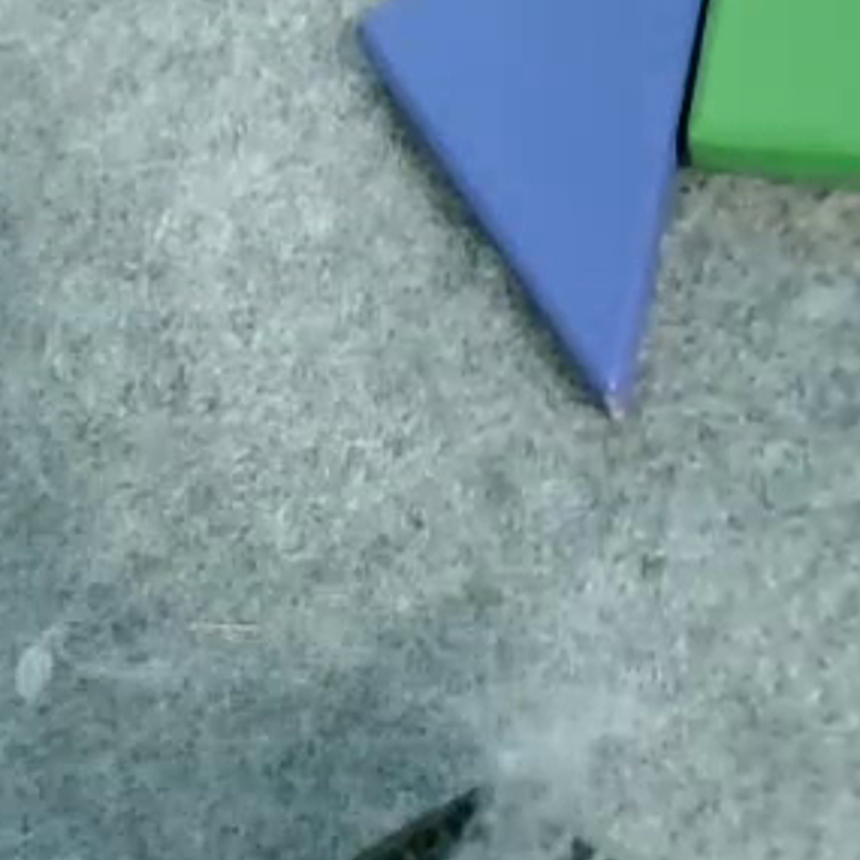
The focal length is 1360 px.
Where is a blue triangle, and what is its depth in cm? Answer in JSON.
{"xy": [535, 58], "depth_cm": 13.5}
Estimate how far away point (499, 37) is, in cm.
13.5
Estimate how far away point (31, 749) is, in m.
0.146
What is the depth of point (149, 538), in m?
0.146
